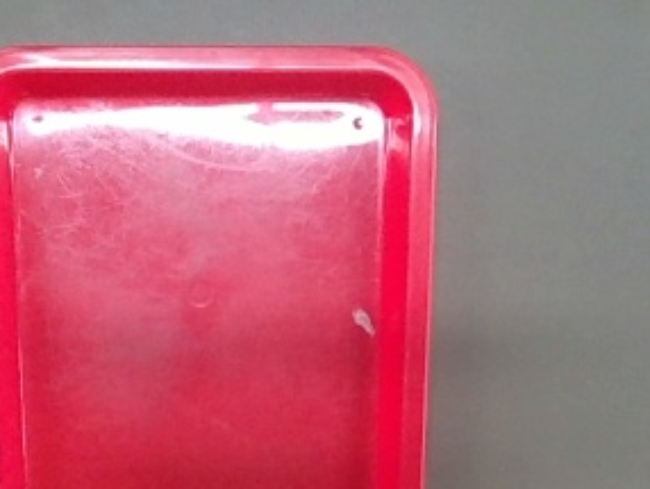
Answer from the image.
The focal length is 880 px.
Seen from the camera, the spot at pixel (205, 205) lies at a depth of 0.521 m.
From the viewpoint of this photo, the spot at pixel (280, 287) is 0.528 m away.
The camera sees the spot at pixel (196, 153) at a depth of 0.518 m.
From the lens, the spot at pixel (167, 374) is about 0.524 m away.
Along the camera's viewing axis, the spot at pixel (498, 108) is 0.537 m out.
